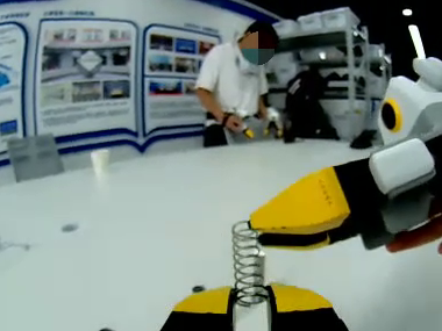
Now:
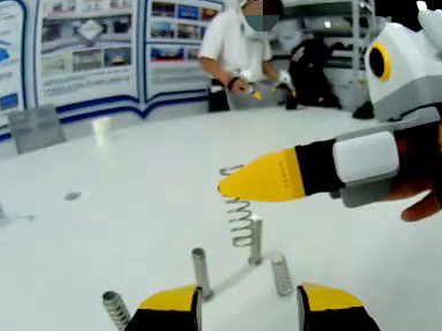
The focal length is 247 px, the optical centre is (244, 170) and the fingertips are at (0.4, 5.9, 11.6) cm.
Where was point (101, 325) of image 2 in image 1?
out of view
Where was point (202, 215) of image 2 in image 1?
[203, 253]
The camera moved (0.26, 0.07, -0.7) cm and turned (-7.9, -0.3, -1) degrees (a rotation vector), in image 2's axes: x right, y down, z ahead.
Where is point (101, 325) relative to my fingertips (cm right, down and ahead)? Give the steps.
In image 1: out of view, so can't triangulate
Depth by eye: about 16.3 cm
Right of the camera: about -13.0 cm
Down from the camera: about 14.1 cm
Offset = (right, down, depth) - fingertips = (-13.0, 14.1, 16.3) - (0.4, 5.9, 11.6) = (-13.4, 8.2, 4.7) cm
Between the fingers? no
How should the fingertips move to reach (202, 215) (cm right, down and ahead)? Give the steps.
In image 1: (203, 253)
Lens distortion: small
Without the rotation = (203, 253) rotated by (7.9, 0.3, 1) degrees = (205, 216)
Parallax in x = 205 - 202 = 3 px, too small to triangulate
Depth by eye: about 35.6 cm
Right of the camera: about -6.2 cm
Down from the camera: about 6.6 cm
Offset = (right, down, depth) - fingertips = (-6.2, 6.6, 35.6) - (0.4, 5.9, 11.6) = (-6.6, 0.7, 24.0) cm
Between the fingers? no
